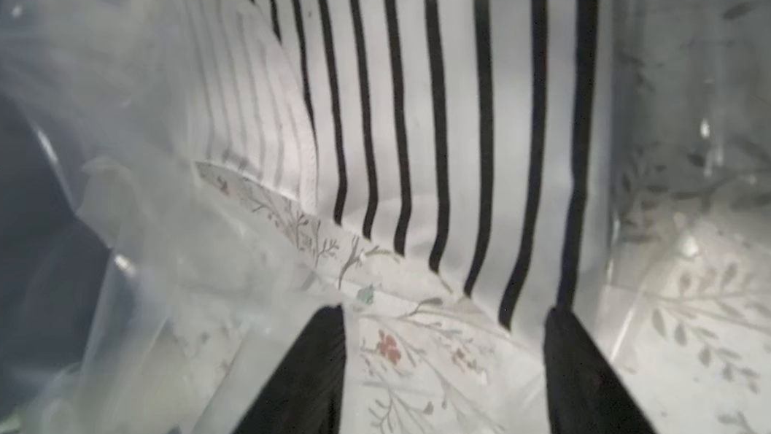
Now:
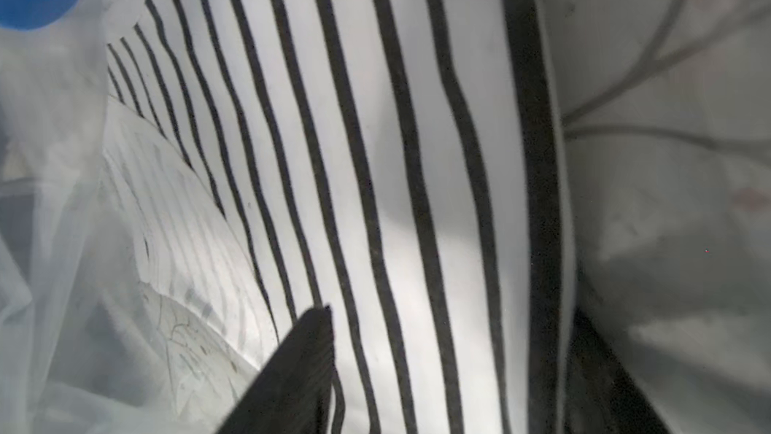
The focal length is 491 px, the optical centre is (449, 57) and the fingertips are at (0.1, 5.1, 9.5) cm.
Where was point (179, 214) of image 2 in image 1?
[228, 65]
